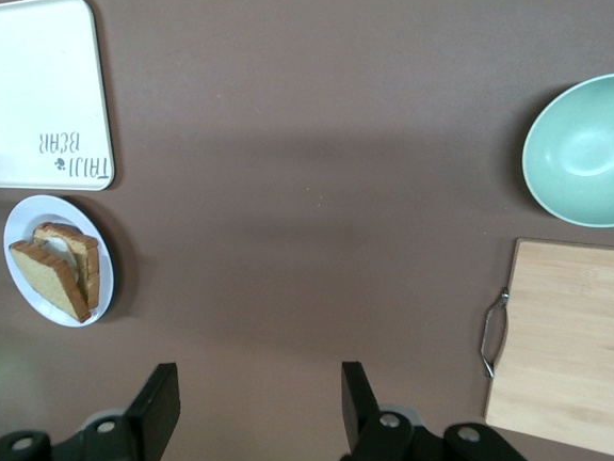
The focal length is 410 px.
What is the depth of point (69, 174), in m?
0.63
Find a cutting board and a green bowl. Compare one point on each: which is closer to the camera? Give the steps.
Cutting board: pixel (568, 332), depth ≈ 44.3 cm
Green bowl: pixel (579, 149), depth ≈ 39.8 cm
Comparison: 39.8 < 44.3
Closer to the camera: green bowl
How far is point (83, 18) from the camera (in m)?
0.55
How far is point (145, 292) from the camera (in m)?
0.65
